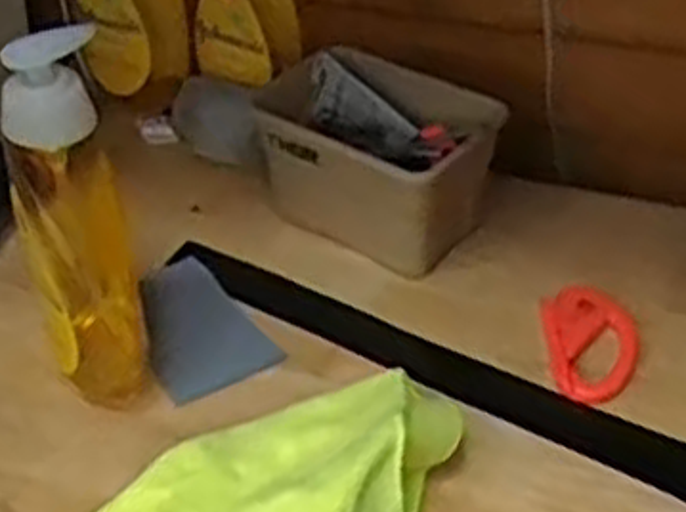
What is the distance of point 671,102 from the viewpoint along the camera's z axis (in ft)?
2.89

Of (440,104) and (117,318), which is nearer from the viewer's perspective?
(117,318)

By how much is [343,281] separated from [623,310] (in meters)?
0.19

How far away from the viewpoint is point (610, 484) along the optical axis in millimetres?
688

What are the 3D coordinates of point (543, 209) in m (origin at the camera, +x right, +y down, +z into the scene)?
(0.144, -0.034, 0.862)

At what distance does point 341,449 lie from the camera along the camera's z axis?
0.68 meters

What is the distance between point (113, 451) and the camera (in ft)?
2.36

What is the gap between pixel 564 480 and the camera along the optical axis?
688 millimetres

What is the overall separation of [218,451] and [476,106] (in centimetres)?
30.4

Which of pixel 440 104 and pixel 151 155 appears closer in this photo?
pixel 440 104

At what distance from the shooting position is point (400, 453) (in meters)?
0.64

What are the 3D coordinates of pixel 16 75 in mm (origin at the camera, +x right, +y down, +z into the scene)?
(-173, -96, 628)

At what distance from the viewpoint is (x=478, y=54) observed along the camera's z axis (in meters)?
0.93

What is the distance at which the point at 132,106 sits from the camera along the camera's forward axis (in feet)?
3.23

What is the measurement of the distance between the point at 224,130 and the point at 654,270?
1.131 ft

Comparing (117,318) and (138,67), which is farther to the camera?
(138,67)

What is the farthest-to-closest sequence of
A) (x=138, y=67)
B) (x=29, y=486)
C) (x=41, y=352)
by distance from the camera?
(x=138, y=67)
(x=41, y=352)
(x=29, y=486)

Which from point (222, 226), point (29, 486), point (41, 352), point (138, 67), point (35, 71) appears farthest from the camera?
point (138, 67)

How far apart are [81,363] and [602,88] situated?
442 mm

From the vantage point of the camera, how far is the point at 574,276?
31.75 inches

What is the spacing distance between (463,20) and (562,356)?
29.9 centimetres

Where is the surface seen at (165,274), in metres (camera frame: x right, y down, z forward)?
(-0.122, 0.012, 0.822)

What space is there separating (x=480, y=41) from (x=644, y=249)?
0.710 ft
